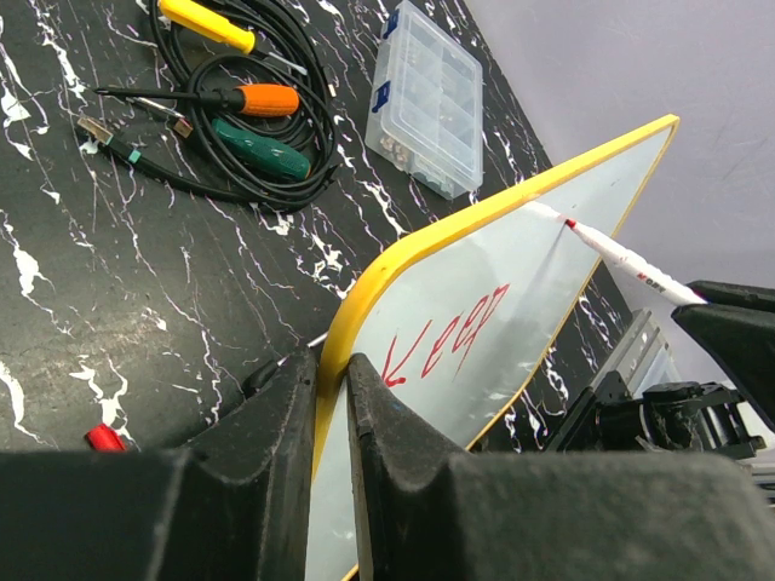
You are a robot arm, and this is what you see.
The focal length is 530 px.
Prompt: Which would survive longer if the image were gradually cropped from the left: the yellow-handled screwdriver located at column 235, row 36 or the red cap located at column 103, row 436?
Response: the yellow-handled screwdriver

Prompt: Relative to the red cap located at column 103, row 436, which way, right or left in the camera view, is the gripper's sideways misalignment?
Response: right

Prompt: To get the yellow-handled screwdriver located at column 235, row 36 more centred, should the arm rotate the camera a bit right?
Response: no

